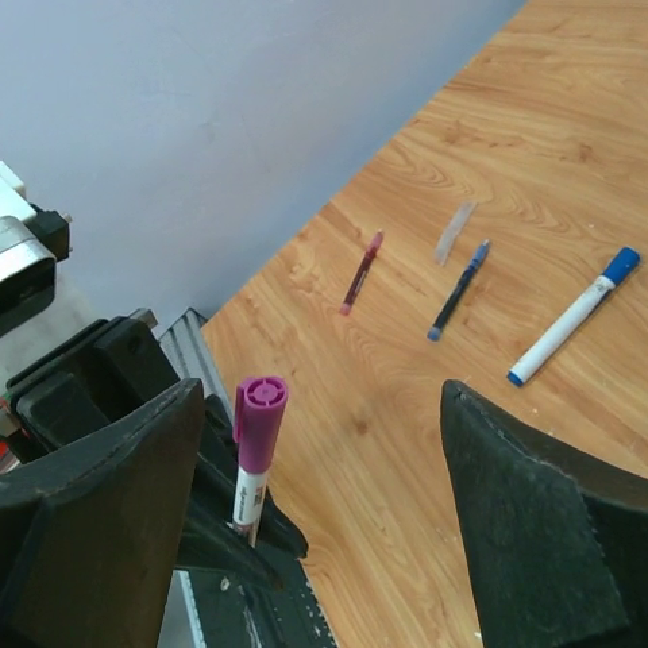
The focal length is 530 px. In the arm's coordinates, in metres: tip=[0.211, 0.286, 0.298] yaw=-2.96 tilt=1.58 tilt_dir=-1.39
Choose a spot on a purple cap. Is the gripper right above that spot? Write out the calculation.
Purple cap: pixel (262, 397)
Spot straight below the gripper: (302, 389)
Offset right in the image ≈ -0.005 m
Offset up in the image ≈ -0.008 m
Image right, in the arm's axes = (cos(yaw), sin(yaw)) = (cos(-2.96), sin(-2.96)) = (-0.984, -0.181)
Image up, in the arm's axes = (-sin(yaw), cos(yaw)) = (0.181, -0.984)
Move = offset right × image right + offset up × image up = -0.005 × (-0.984, -0.181) + (-0.008) × (0.181, -0.984) = (0.003, 0.009) m
New position = tip + move = (0.211, 0.286) + (0.003, 0.009) = (0.214, 0.295) m
Distance to move = √(0.003² + 0.009²) = 0.009 m
Lined up (within 0.02 m)? 0.009 < 0.02, so yes
